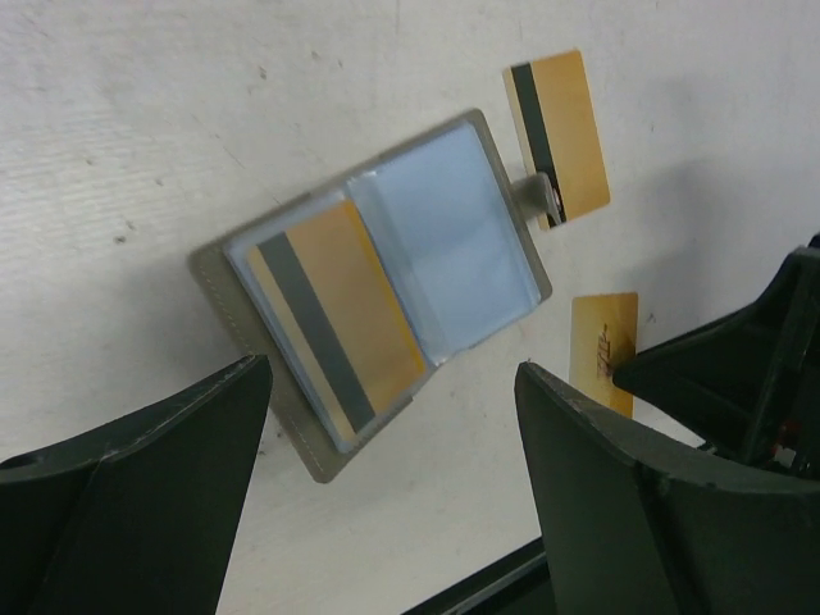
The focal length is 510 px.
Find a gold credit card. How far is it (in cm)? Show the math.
Pixel: (547, 90)
Edge pixels: (540, 58), (578, 215)
Apparent span = sqrt((578 - 540)**2 + (215 - 58)**2) = 162 px
Real span ~ 8.4 cm
Depth = focal length * real span / apparent span = 510 * 8.4 / 162 = 26.4 cm
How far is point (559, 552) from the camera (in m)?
0.103
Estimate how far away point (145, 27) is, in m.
0.181
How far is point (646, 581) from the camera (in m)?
0.067
